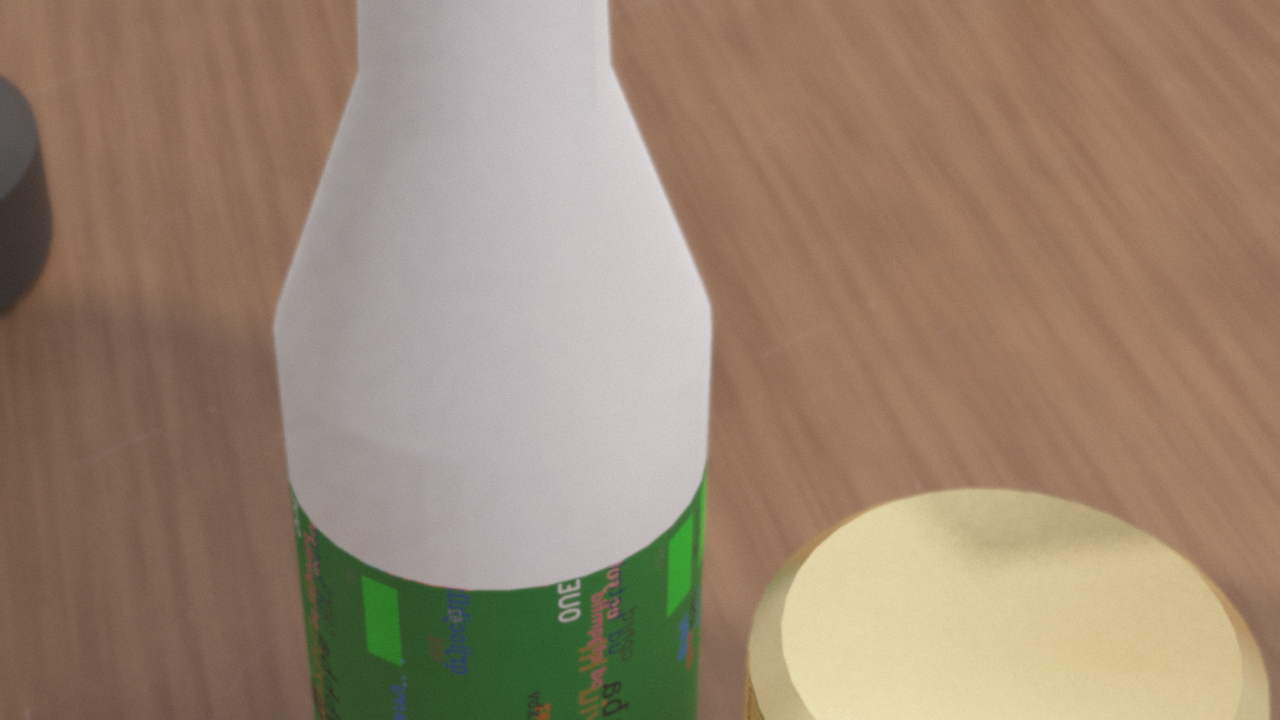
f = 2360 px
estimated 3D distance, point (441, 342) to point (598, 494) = 3.1 centimetres
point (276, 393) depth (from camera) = 52.9 centimetres
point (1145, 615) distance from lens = 30.4 centimetres
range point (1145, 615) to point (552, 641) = 8.0 centimetres
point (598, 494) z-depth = 31.1 centimetres
